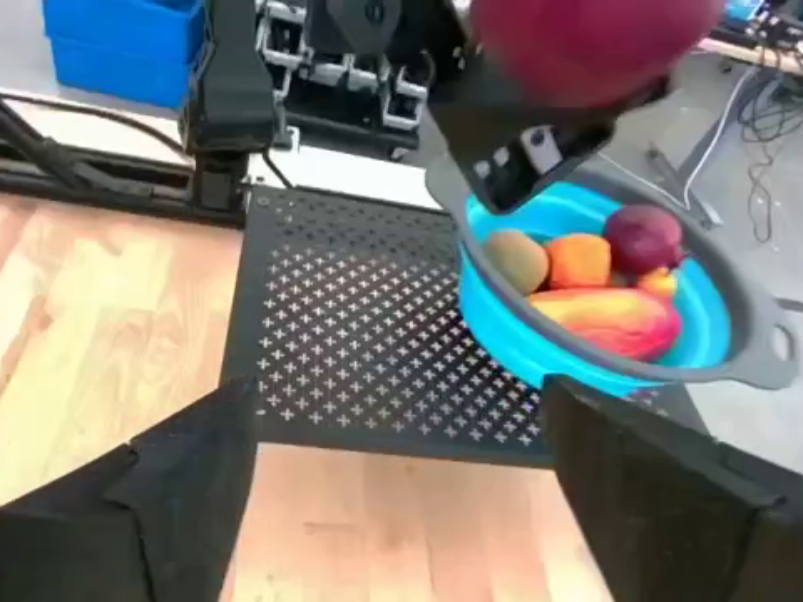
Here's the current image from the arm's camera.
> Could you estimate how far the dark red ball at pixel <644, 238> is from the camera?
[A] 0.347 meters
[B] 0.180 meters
[A] 0.347 meters
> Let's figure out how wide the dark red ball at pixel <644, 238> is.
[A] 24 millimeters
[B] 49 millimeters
[B] 49 millimeters
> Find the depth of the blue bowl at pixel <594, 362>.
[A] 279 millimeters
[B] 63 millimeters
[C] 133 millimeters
[A] 279 millimeters
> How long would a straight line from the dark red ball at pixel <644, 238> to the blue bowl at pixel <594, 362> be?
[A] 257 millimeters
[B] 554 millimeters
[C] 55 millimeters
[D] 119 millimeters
[D] 119 millimeters
